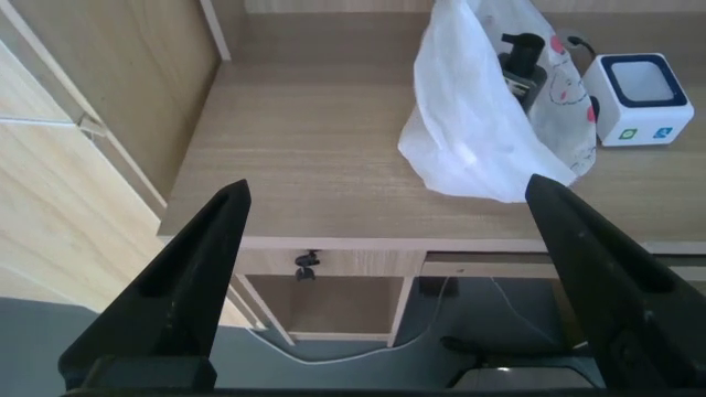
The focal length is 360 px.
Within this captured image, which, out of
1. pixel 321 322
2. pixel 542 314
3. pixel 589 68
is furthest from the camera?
pixel 542 314

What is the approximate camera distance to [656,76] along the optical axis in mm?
470

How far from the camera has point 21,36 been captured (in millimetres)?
299

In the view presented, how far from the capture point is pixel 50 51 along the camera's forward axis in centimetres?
31.5

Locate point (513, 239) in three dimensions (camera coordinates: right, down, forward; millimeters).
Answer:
(179, 36, 410)

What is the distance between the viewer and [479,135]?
0.389m

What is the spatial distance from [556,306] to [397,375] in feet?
1.690

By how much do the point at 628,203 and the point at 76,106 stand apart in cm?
61.3

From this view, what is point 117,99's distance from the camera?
398mm

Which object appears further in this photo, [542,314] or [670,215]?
[542,314]

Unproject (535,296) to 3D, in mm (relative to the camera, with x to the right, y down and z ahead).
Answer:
(547, 267, 1102)

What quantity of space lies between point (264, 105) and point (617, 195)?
478mm

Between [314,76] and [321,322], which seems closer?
[314,76]

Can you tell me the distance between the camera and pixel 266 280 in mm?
740

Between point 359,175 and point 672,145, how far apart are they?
16.67 inches

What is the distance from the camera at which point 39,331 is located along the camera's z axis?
1124 mm

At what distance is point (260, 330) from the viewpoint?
3.444 feet

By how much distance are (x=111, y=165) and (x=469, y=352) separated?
960 millimetres

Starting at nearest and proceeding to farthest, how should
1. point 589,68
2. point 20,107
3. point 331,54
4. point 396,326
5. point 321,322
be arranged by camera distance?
point 20,107, point 589,68, point 331,54, point 396,326, point 321,322

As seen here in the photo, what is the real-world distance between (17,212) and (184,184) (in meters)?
0.307

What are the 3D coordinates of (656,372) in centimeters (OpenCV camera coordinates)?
(6.2, 3.3, 7.5)

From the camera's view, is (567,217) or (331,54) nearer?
(567,217)

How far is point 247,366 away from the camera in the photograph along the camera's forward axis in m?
1.012
